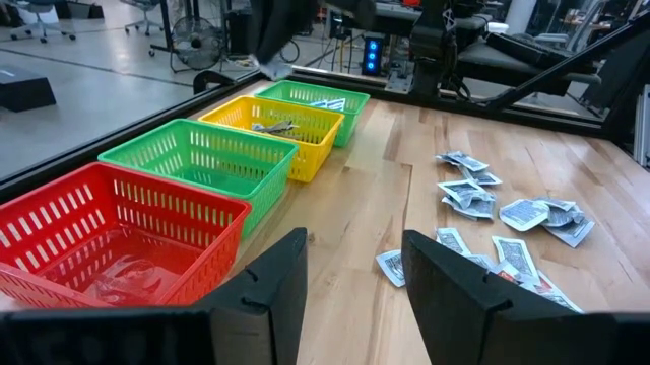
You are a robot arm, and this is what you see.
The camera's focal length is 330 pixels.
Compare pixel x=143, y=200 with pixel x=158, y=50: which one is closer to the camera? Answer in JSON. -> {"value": "pixel x=143, y=200"}
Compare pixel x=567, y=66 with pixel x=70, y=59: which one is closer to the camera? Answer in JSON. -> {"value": "pixel x=567, y=66"}
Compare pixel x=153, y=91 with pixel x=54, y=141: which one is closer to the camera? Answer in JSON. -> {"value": "pixel x=54, y=141"}
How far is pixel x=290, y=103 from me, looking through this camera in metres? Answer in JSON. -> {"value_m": 0.47}
